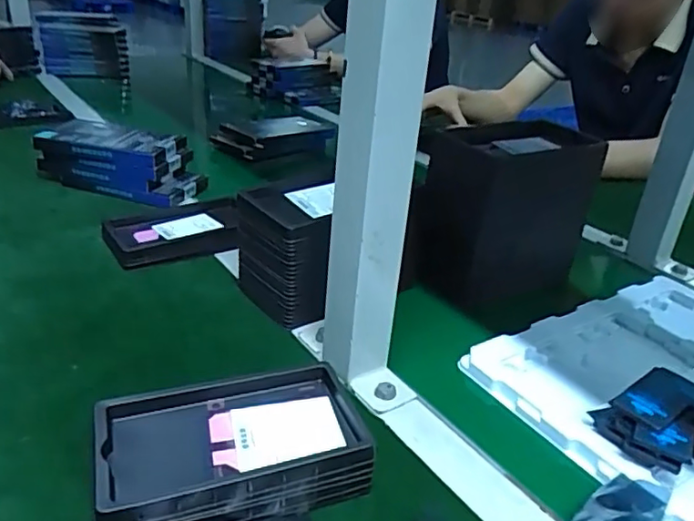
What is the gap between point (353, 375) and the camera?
47.8 cm

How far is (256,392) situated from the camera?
0.42 metres

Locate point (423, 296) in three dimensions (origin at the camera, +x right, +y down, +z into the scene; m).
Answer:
(0.080, 0.037, 0.612)

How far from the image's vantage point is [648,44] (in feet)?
3.83

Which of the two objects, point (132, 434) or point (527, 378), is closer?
point (132, 434)

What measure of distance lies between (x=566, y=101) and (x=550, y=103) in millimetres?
36

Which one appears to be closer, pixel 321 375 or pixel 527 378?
pixel 321 375

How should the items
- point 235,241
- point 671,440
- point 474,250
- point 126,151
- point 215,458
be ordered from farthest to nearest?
point 126,151
point 235,241
point 474,250
point 671,440
point 215,458

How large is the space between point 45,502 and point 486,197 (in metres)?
0.43

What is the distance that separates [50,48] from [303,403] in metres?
1.37

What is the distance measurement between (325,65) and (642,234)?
1.00 metres

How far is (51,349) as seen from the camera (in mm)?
475

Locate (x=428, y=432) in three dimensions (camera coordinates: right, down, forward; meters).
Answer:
(0.061, 0.129, 0.443)

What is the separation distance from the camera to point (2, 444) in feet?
1.27

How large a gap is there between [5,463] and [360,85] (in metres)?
0.33

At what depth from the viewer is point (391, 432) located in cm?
43.5

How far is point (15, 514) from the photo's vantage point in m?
0.35

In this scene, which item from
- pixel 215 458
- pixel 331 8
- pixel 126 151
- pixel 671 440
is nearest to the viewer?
pixel 215 458

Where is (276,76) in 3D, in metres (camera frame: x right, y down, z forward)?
(-0.166, -0.434, 1.394)

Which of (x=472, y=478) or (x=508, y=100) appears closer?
(x=472, y=478)

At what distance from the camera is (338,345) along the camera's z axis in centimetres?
51.5

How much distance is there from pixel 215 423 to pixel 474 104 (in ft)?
3.25

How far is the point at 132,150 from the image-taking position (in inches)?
29.75
